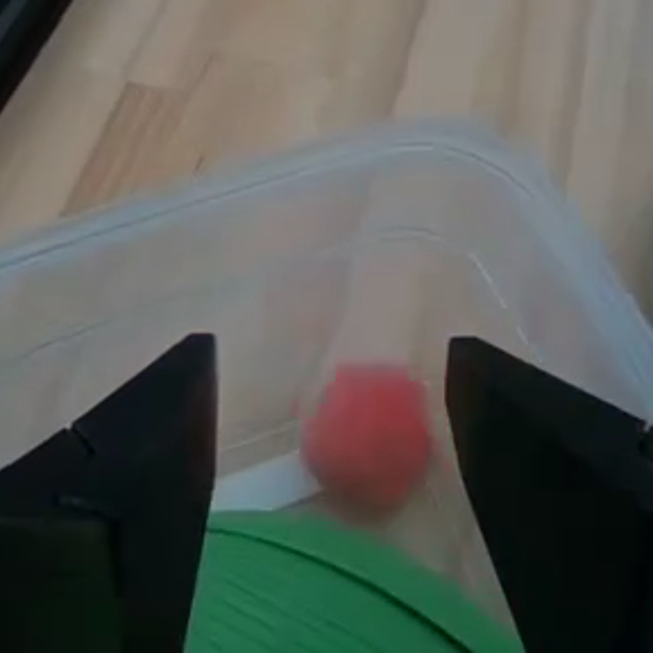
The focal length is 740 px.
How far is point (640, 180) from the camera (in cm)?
22.2
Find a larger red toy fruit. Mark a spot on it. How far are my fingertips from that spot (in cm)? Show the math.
Where the fingertips would meet: at (337, 381), depth ≈ 11.0 cm
Larger red toy fruit: at (366, 429), depth ≈ 18.1 cm
Forward = object depth − fingertip depth = 18.1 − 11.0 = 7.1 cm
Right of the fingertips ≈ 1.4 cm
Down from the fingertips ≈ 2.4 cm
Distance = √(forward² + right² + down²) = √(7.1² + 1.4² + 2.4²) = 7.6 cm
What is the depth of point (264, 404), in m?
0.192
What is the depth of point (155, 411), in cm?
8.0
